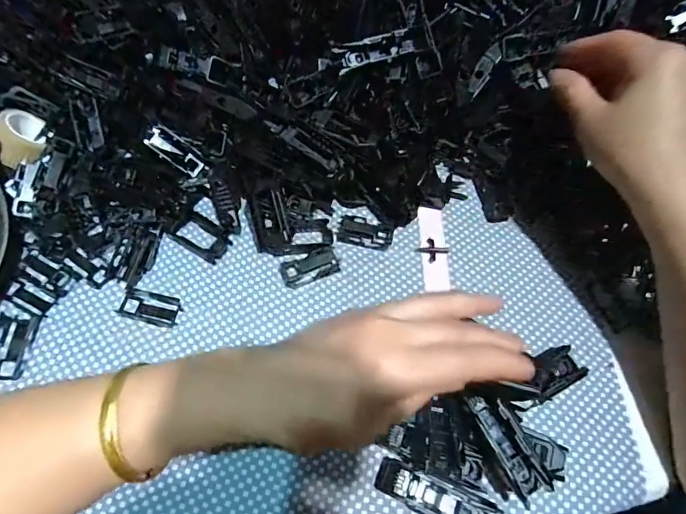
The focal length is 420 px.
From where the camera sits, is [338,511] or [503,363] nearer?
[503,363]

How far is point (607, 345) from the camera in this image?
28.9 cm

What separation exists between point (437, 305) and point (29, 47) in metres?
0.345

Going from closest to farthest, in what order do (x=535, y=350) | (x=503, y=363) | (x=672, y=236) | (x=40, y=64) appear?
(x=503, y=363) → (x=672, y=236) → (x=535, y=350) → (x=40, y=64)

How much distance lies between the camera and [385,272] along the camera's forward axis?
30.6 centimetres

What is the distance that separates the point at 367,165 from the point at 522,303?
150mm

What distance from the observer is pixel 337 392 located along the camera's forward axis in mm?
189

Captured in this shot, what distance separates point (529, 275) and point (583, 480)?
13.3 cm

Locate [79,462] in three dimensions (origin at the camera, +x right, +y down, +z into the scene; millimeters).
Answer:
(-125, 97, 201)

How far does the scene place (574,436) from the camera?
0.857ft

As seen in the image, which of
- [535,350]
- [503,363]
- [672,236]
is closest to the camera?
[503,363]

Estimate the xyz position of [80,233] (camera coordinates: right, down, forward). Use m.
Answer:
(-0.183, -0.017, 0.296)

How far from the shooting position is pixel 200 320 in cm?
28.1

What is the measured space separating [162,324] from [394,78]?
0.234 metres

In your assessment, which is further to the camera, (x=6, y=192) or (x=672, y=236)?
(x=6, y=192)

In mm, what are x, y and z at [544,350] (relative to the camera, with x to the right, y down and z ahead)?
(135, 63, 284)

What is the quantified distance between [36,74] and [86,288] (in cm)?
16.9

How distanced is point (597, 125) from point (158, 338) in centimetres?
29.9

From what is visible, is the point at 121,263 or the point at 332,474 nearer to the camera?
the point at 332,474

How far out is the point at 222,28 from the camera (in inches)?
13.57

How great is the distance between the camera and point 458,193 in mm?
338

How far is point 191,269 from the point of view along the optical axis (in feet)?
0.977

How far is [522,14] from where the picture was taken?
355 millimetres
